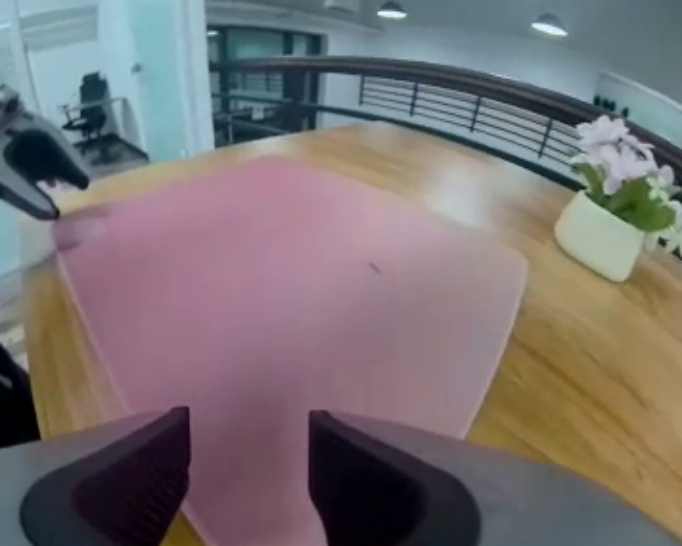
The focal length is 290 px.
Of the two, point column 117, row 330 and point column 244, row 79, which one is farther back?
point column 244, row 79
Camera distance of point column 435, row 246?
32.1 cm
What's the camera's distance to point column 447, row 41?
443.1 cm
What's the distance from my viewpoint to point column 479, row 378?
19.5 cm
Which is farther away in this picture, point column 148, row 79 or point column 359, row 150?
point column 148, row 79
